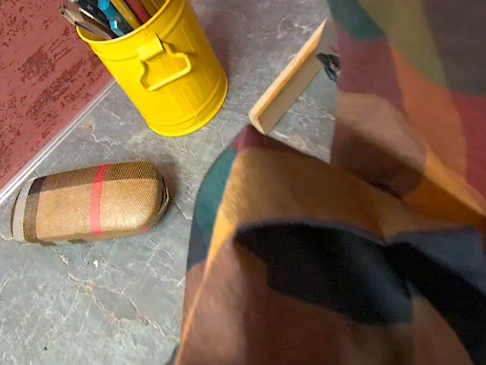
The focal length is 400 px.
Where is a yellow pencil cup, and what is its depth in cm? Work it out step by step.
Location: (163, 64)
Opposite edges: (119, 84), (199, 22)
Apparent span = √((199 - 119)² + (84 - 22)²) = 101 px
Actual span ≈ 8.2 cm
Depth = focal length · actual span / apparent span = 400 · 8.2 / 101 = 32.5 cm
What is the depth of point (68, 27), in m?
0.484
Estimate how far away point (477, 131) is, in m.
0.121
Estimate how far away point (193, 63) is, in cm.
33.6
